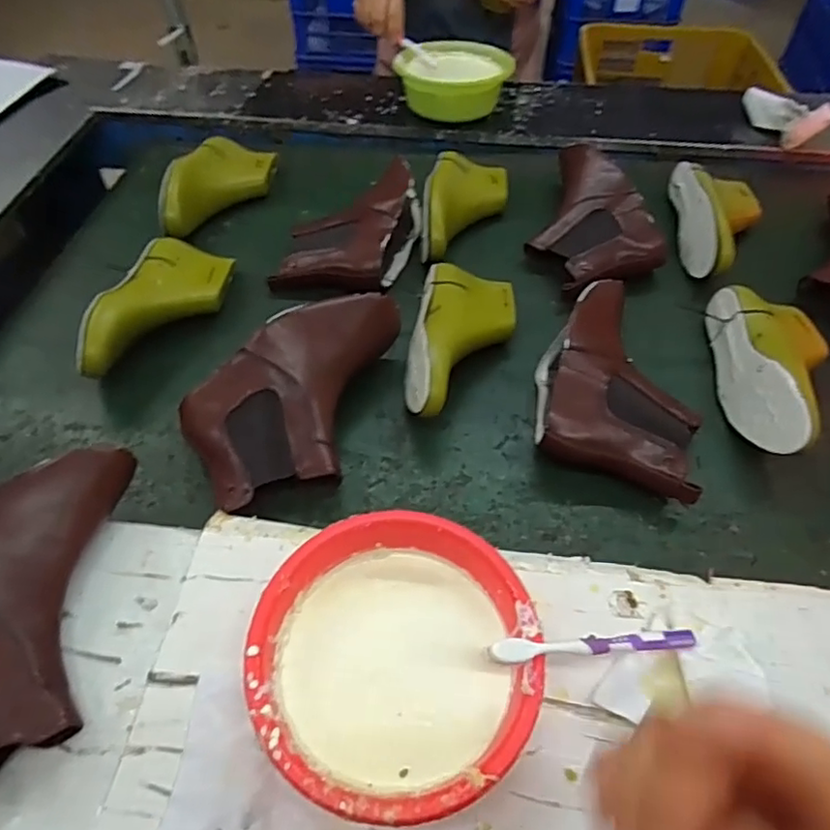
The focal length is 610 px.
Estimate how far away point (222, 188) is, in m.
0.83
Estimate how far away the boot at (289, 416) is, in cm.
61.2
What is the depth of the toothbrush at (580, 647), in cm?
41.8
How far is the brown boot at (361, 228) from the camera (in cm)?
82.4
